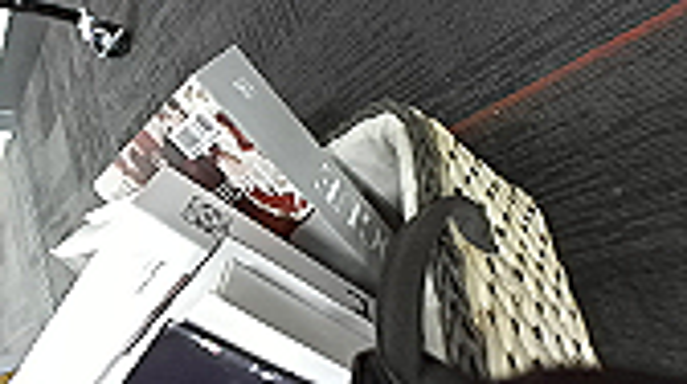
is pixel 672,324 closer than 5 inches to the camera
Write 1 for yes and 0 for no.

0

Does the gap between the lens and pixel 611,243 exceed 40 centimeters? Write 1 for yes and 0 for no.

0

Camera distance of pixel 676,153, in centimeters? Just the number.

25.5

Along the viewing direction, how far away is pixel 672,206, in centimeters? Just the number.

25.7

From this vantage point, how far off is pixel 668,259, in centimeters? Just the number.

26.0

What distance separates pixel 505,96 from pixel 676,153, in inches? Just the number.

5.1

